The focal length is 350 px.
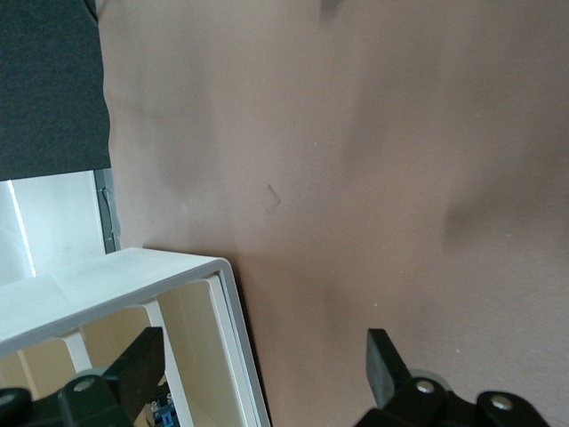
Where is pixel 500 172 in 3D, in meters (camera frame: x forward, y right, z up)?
(0.159, 0.099, 0.021)

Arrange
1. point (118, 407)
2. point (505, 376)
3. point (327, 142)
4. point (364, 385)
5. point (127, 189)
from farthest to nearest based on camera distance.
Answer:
point (127, 189) → point (364, 385) → point (327, 142) → point (505, 376) → point (118, 407)

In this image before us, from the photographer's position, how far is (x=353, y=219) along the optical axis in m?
0.235

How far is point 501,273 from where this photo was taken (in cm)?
16.8

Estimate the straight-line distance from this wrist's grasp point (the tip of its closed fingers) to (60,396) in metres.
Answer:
0.085

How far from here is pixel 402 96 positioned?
0.188 meters

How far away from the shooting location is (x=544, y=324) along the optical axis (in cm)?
15.9

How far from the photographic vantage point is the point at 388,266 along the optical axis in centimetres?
22.1

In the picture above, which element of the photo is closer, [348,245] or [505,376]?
[505,376]

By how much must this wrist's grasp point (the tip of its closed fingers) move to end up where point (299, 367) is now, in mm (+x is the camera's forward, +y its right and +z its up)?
(164, 22, -81)

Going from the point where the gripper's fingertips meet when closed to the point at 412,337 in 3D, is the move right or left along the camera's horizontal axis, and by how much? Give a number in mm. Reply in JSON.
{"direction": "right", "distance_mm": 90}

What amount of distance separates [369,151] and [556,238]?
10.5cm

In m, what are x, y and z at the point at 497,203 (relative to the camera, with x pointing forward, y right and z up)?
(0.163, 0.100, 0.007)

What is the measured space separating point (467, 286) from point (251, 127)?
20.9 centimetres

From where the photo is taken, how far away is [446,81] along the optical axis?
16.9 cm

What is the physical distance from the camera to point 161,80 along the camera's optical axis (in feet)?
1.386

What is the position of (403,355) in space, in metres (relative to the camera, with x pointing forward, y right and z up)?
(0.228, 0.077, -0.092)

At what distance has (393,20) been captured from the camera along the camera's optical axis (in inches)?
7.19

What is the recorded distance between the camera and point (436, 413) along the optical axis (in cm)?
9.4

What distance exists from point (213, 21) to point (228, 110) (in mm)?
80

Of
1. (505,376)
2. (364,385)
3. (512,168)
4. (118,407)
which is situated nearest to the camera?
(118,407)

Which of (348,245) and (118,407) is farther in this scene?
(348,245)

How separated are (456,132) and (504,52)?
38mm

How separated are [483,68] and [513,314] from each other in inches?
4.66

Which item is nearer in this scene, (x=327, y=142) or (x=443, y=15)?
(x=443, y=15)

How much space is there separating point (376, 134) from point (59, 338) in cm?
29.3

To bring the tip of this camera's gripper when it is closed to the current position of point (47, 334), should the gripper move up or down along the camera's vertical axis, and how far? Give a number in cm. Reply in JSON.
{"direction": "down", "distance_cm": 3.0}
